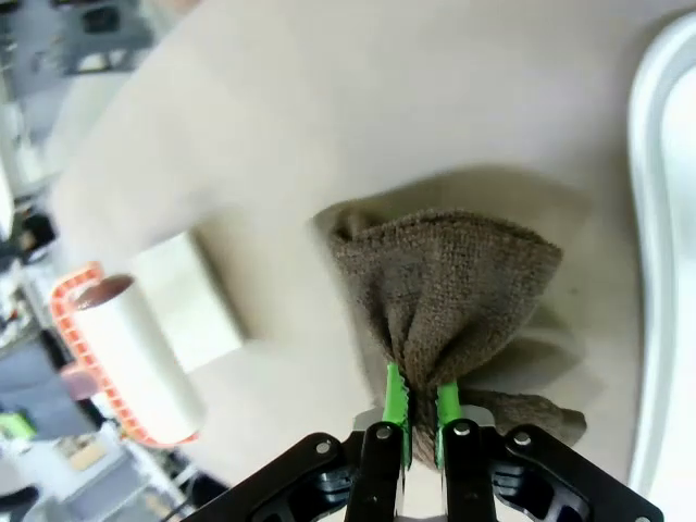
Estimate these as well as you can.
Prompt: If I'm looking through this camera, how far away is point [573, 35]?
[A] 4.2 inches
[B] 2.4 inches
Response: A

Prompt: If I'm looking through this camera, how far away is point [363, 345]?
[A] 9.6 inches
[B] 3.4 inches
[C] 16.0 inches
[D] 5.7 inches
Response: A

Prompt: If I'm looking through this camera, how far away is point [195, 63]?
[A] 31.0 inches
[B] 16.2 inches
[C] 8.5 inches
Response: C

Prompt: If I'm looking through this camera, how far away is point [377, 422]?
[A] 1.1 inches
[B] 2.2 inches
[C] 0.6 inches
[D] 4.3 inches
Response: D

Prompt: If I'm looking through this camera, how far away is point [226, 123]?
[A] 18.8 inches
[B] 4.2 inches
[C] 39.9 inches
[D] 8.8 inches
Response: D

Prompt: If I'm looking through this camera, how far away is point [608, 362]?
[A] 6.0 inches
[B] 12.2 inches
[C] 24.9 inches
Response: A

